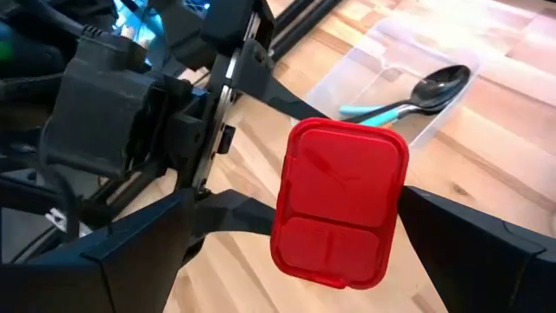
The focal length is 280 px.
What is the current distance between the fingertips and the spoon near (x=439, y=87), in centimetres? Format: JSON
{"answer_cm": 31.5}
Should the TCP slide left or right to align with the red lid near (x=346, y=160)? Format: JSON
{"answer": "right"}
